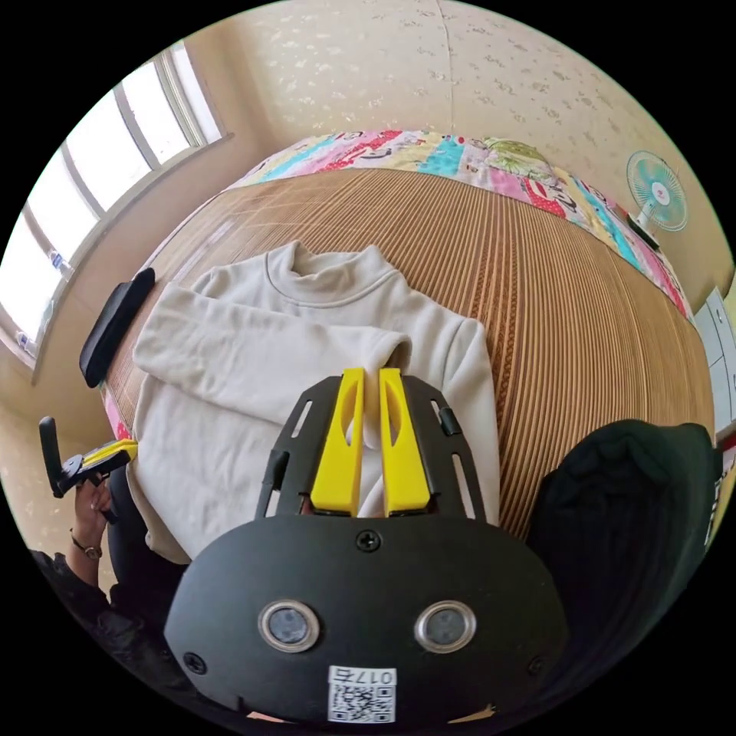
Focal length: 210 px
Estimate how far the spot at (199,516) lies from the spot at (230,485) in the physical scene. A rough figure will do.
Roughly 8 cm.
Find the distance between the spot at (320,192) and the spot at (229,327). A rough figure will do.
Roughly 51 cm.
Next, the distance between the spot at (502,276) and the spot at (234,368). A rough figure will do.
Roughly 44 cm.
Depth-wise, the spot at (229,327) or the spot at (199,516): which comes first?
The spot at (199,516).
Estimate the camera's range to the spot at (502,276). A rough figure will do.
Roughly 30 cm.
